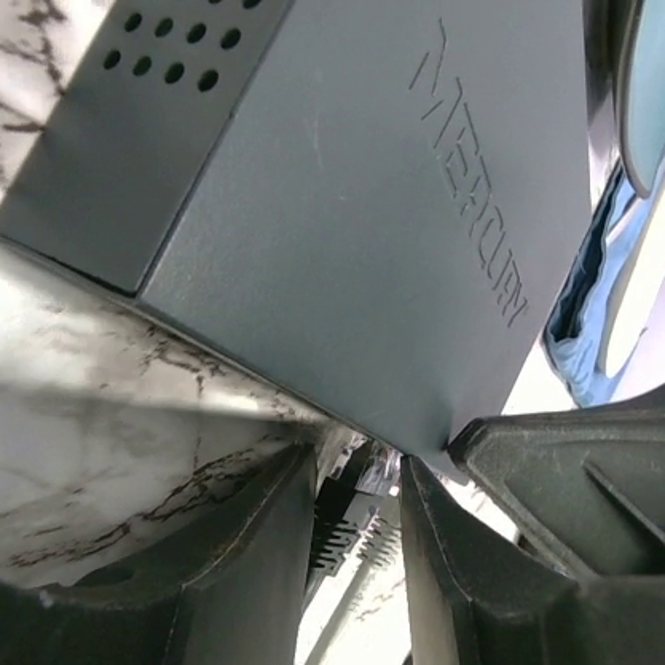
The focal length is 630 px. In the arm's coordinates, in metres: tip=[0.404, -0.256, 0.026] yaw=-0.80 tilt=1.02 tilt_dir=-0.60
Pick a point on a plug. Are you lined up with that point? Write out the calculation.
Plug: at (351, 536)
Going straight down, the gripper lands at: (315, 456)
Error right in the image ≈ 0.001 m
Error up in the image ≈ -0.028 m
Image right, in the arm's axes = (cos(yaw), sin(yaw)) = (cos(-0.80), sin(-0.80)) = (0.697, -0.717)
Image up, in the arm's axes = (-sin(yaw), cos(yaw)) = (0.717, 0.697)
Move = error right · image right + error up · image up = 0.001 · (0.697, -0.717) + (-0.028) · (0.717, 0.697) = (-0.019, -0.020) m
New position = tip + move = (0.404, -0.256) + (-0.019, -0.020) = (0.385, -0.276) m
Distance to move = √((-0.019)² + (-0.020)²) = 0.028 m
Lined up (within 0.02 m)? 0.028 ≥ 0.02, so no
